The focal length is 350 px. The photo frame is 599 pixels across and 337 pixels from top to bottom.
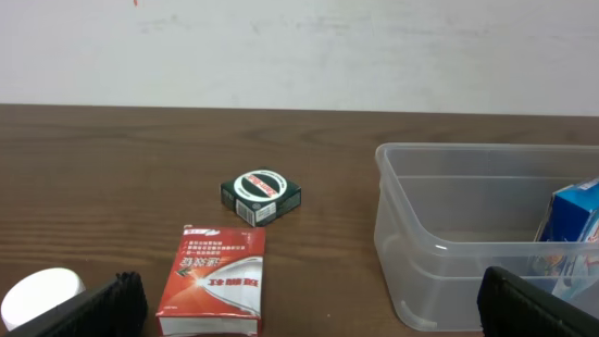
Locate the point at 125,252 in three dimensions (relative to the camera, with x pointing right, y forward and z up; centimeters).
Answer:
(-16.0, 32.7, -7.7)

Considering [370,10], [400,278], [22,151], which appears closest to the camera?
[400,278]

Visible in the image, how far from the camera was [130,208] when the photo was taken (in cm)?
38.1

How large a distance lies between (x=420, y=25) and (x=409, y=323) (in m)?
0.46

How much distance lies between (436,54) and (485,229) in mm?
333

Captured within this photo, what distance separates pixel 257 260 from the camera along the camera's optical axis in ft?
0.93

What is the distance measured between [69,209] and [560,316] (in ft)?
1.40

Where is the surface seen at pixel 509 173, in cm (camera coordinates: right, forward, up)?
(19.6, 32.5, -0.5)

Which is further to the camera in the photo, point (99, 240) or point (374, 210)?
point (374, 210)

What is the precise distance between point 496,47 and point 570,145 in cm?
19.6

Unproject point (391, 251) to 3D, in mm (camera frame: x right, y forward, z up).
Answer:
(76, 288, -68)

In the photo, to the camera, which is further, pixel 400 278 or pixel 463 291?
pixel 400 278

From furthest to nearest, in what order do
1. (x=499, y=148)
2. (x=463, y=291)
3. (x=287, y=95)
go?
(x=287, y=95)
(x=499, y=148)
(x=463, y=291)

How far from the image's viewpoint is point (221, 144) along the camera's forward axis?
1.664ft

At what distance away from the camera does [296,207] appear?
0.39 meters

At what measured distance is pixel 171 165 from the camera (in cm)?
45.2

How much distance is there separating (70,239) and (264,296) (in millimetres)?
198

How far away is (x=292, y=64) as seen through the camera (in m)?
0.58

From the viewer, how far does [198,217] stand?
0.37 meters

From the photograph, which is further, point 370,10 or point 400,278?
point 370,10

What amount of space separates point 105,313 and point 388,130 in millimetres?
530

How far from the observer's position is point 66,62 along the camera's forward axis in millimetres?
565

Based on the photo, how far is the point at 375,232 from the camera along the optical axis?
1.116 feet
